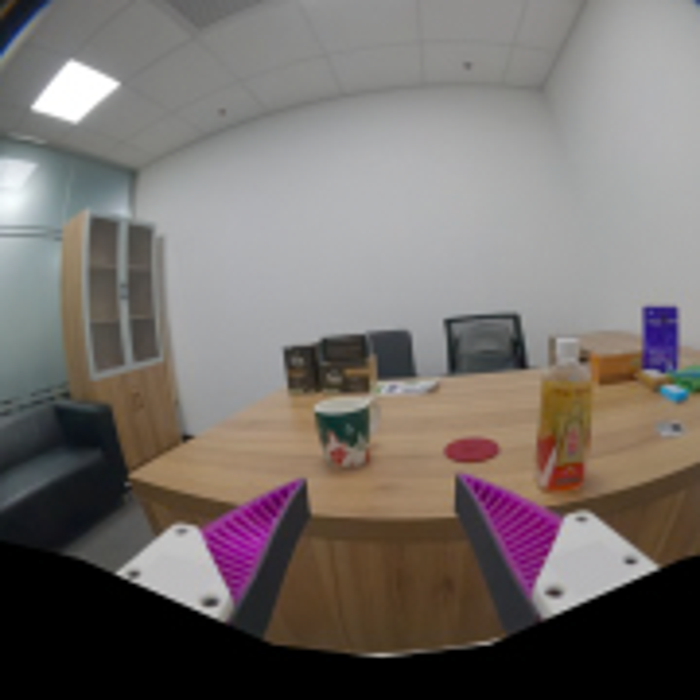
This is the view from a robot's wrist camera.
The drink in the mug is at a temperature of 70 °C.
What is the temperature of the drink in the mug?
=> The drink in the mug is at 70 °C.
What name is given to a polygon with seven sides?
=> A heptagon
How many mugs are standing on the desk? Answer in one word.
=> One
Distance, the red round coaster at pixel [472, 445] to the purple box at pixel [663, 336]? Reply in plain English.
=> The distance of the red round coaster at pixel [472, 445] from the purple box at pixel [663, 336] is about 66.6 centimeters.
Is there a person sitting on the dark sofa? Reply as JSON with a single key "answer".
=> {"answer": "no"}
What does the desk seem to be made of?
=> The desk seems to be made of wood or a wood-look board.
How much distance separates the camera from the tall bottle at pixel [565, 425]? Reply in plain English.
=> The estimated depth of the tall bottle at pixel [565, 425] from the camera is 31.3 centimeters.
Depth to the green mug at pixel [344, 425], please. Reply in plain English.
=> The green mug at pixel [344, 425] appears at a camera distance of 48.8 centimeters.
